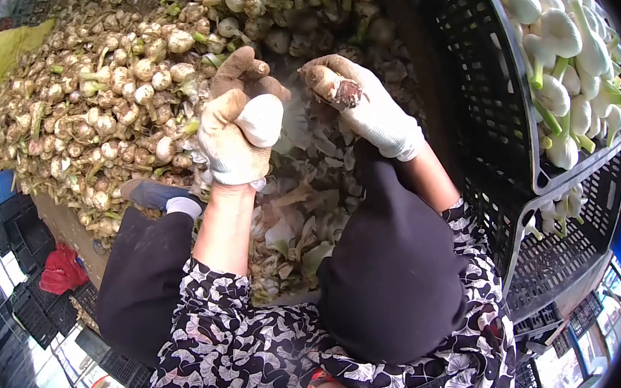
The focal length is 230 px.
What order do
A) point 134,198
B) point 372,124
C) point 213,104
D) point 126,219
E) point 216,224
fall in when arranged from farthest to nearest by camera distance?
1. point 134,198
2. point 126,219
3. point 216,224
4. point 372,124
5. point 213,104

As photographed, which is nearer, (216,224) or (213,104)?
(213,104)

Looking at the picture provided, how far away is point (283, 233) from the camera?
0.516 metres

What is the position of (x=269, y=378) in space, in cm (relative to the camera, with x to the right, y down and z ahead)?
(-3.4, 16.9, 16.2)

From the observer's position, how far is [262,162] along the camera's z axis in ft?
0.804

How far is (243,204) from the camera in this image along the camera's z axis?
25.5cm

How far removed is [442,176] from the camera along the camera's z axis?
0.238 m

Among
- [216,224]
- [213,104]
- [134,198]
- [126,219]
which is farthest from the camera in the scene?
[134,198]

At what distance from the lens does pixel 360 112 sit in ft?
0.664

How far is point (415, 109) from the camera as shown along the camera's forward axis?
0.433m

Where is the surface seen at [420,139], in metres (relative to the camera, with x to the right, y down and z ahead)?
(0.117, -0.056, 0.221)

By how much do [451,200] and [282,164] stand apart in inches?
14.44

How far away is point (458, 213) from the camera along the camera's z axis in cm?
24.8

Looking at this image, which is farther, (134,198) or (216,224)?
(134,198)

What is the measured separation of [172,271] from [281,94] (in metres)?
0.313

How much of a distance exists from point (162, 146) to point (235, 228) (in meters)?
0.347

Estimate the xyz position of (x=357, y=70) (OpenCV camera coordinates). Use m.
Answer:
(0.049, -0.123, 0.207)

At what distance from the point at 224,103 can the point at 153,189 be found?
42.2cm

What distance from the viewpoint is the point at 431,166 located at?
0.229m

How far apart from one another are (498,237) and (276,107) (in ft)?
1.131

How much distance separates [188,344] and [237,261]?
123 millimetres

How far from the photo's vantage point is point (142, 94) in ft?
1.155

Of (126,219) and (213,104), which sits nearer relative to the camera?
(213,104)
